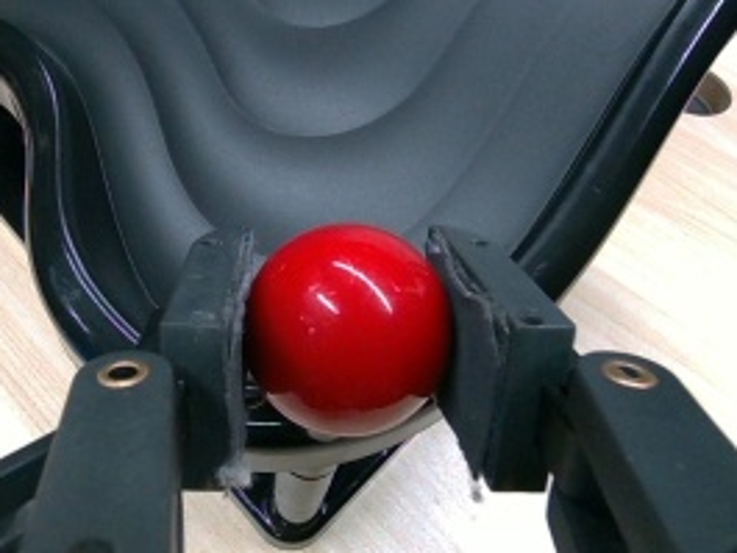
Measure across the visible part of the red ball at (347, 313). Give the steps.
Physical size ≈ 3.0 cm
Opposite edges: (347, 226), (347, 434)
Size in the image = 434 − 226 = 208 px
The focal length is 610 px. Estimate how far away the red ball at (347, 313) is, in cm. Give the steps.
Distance from the camera = focal length × physical size ÷ size in the image = 610 × 3.0 ÷ 208 = 8.8 cm
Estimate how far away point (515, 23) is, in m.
0.149
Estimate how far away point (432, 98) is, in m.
0.159
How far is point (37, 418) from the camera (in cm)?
22.1
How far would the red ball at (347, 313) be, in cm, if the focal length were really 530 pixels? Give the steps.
Distance from the camera = focal length × physical size ÷ size in the image = 530 × 3.0 ÷ 208 = 7.6 cm
